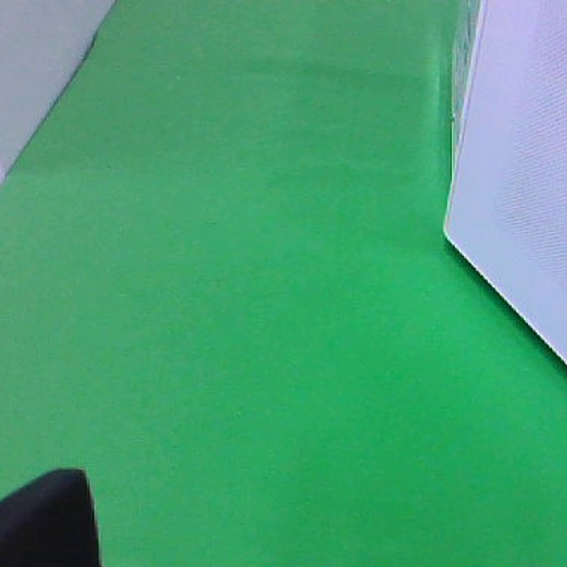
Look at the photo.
**Question:** Distance, please: fingertips to the green cloth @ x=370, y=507. (Unit: m)
**Answer:** 0.297 m

